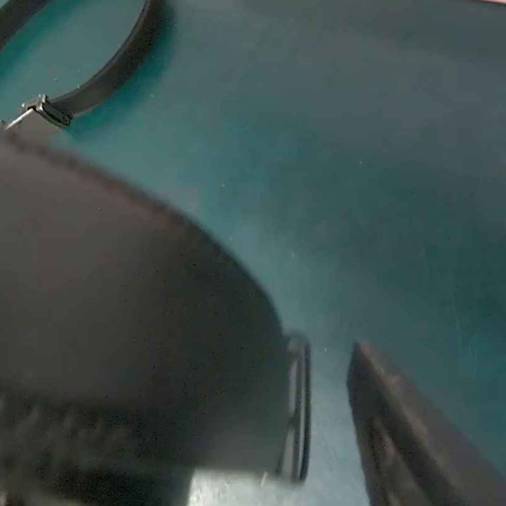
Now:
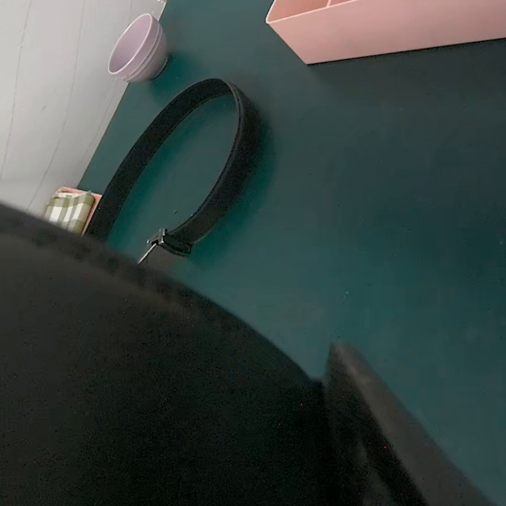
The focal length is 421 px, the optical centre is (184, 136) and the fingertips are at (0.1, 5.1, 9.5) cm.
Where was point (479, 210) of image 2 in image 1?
[350, 133]
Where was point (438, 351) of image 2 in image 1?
[291, 241]
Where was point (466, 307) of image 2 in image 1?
[321, 210]
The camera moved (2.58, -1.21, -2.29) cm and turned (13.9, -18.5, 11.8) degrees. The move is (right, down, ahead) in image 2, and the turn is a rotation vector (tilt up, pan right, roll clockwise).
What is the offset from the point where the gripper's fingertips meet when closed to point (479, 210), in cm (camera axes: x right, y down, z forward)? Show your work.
Same point in image 1: (350, 133)
Lens distortion: small
Without the rotation = (350, 133) rotated by (-13.9, 18.5, -11.8) degrees = (549, 189)
Shift in x = 549 − 479 = 70 px
Pixels from centre = 549 − 184 = 365 px
Depth = (focal length × move right − pixels from centre × move ahead) / shift = (421 × 2.58 − 365 × (-2.29)) / 70 = (1086.18 − (-835.85)) / 70 = 1922.03 / 70 = 27.5 cm
Right of the camera ≈ 19.2 cm
Down from the camera ≈ 4.5 cm
From the fingertips = (right, down, depth) − fingertips = (19.2, 4.5, 27.5) − (0.1, 5.1, 9.5) = (19.1, -0.6, 18.0) cm
Would closing now pinch that exact spot? no
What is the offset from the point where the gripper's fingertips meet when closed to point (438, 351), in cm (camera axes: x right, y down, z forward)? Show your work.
Same point in image 1: (291, 241)
Lens distortion: small
Without the rotation = (291, 241) rotated by (-13.9, 18.5, -11.8) degrees = (514, 340)
Shift in x = 514 − 438 = 76 px
Pixels from centre = 514 − 184 = 330 px
Depth = (focal length × move right − pixels from centre × move ahead) / shift = (421 × 2.58 − 330 × (-2.29)) / 76 = (1086.18 − (-755.7)) / 76 = 1841.88 / 76 = 24.2 cm
Right of the camera ≈ 14.6 cm
Down from the camera ≈ 11.6 cm
From the fingertips = (right, down, depth) − fingertips = (14.6, 11.6, 24.2) − (0.1, 5.1, 9.5) = (14.5, 6.5, 14.7) cm
Would closing now pinch that exact spot? no
